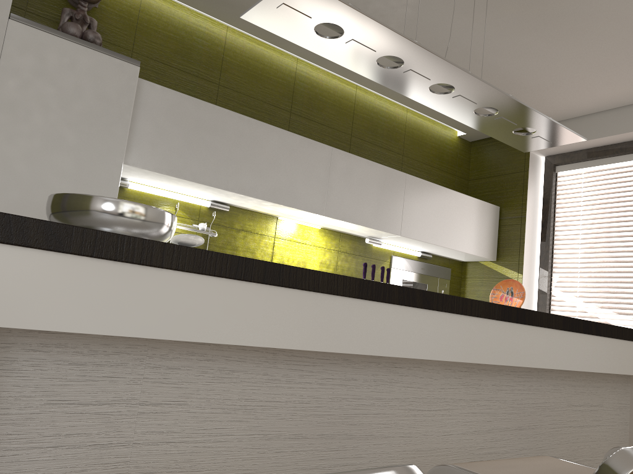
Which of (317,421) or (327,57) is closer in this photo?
(317,421)

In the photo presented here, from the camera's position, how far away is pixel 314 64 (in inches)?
145

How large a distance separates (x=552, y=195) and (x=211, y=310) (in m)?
3.64

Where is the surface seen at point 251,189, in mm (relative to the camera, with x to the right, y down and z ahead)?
(-353, -256, 2966)

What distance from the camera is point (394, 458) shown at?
1.75 m

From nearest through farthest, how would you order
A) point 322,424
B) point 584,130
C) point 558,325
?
point 322,424 < point 558,325 < point 584,130

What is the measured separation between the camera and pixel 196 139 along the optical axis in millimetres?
2790

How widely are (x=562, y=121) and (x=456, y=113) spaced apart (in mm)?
2033

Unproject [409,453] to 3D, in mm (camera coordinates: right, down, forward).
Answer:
(305, 712, 1796)

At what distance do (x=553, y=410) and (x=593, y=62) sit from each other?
203 centimetres

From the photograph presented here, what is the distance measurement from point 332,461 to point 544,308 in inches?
116

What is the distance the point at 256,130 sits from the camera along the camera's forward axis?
3.01 m

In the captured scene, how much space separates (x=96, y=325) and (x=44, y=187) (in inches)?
56.3

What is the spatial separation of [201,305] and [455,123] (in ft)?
11.7

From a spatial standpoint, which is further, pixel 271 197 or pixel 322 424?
pixel 271 197

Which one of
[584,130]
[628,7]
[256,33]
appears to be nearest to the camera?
[628,7]

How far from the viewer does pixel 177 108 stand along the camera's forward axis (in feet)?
8.98

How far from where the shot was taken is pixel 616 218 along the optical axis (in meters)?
12.3

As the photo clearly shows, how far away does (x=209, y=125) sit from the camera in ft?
9.31

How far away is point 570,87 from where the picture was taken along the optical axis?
350 cm

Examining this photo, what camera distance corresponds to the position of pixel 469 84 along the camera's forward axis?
2137 mm

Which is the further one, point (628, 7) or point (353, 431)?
point (628, 7)

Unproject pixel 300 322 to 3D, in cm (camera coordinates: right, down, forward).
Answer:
(-4, 21, 132)
